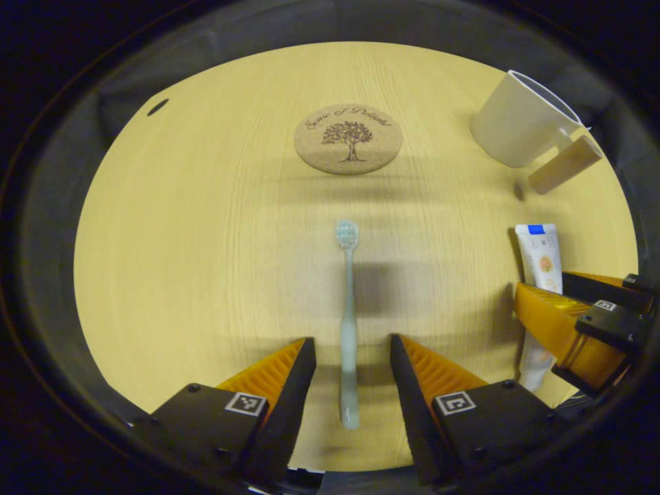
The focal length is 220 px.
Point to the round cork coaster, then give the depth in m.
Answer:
(348,138), 0.167 m

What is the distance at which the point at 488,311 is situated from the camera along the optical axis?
0.130 m

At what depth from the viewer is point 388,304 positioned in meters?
0.140

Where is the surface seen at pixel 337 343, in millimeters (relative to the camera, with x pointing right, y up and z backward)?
(4, -74, -137)

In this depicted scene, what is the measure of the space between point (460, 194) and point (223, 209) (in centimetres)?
19.6

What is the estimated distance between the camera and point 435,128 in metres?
0.169

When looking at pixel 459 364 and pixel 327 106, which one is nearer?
pixel 459 364

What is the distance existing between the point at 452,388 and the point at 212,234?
0.196 m

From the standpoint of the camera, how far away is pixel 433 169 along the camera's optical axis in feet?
0.520

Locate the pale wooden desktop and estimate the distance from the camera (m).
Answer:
(188, 261), 0.160 m

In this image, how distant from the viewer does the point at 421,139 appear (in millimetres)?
166

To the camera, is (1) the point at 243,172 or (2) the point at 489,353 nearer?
(2) the point at 489,353

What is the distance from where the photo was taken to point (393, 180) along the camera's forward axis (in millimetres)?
158

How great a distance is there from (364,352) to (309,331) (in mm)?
42

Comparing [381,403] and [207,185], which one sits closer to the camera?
[381,403]

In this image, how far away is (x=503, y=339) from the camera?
12.4 cm

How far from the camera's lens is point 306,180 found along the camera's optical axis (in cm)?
16.5

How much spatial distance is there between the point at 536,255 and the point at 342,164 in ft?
0.580

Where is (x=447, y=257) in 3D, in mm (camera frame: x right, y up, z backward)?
(85, -8, -142)

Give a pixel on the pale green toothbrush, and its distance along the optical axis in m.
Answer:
[348, 322], 0.134 m
